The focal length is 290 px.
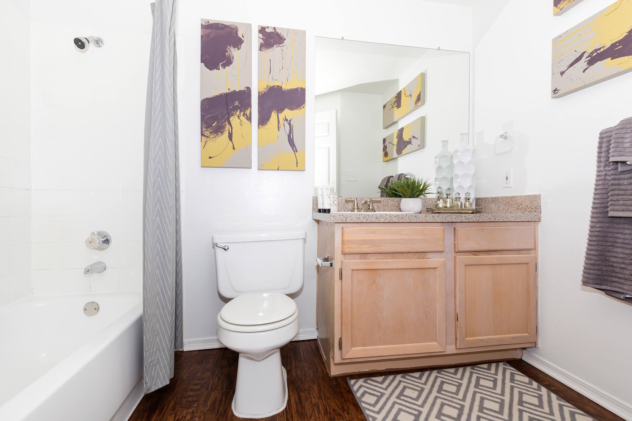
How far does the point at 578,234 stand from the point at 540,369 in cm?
76

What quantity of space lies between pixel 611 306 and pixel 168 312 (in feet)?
6.41

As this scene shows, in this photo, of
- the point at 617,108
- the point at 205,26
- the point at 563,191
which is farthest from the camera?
the point at 205,26

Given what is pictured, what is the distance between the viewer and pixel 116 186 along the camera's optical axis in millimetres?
1680

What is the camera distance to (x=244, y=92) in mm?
1805

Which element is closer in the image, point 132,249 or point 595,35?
point 595,35

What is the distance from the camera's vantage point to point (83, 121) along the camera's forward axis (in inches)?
64.4

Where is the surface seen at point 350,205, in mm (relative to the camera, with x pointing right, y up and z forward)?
(230, 31, 1952)

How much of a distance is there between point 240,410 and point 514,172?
1.92 meters

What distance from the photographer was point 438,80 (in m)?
2.06

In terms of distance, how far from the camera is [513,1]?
68.4 inches

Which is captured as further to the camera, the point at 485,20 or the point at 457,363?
the point at 485,20

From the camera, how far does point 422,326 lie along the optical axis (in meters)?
1.46

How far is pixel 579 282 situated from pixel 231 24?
2358mm

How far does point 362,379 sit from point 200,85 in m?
1.90

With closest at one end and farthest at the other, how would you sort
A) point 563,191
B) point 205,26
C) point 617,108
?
point 617,108, point 563,191, point 205,26

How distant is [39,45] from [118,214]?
1006 mm

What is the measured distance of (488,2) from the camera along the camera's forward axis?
193cm

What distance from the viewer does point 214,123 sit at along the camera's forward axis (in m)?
1.77

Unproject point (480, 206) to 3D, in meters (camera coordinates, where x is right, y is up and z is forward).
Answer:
(1.14, 0.03, 2.00)

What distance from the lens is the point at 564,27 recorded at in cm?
145

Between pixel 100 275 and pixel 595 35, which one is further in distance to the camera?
pixel 100 275

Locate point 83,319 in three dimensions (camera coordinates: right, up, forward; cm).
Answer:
(-121, -57, 151)
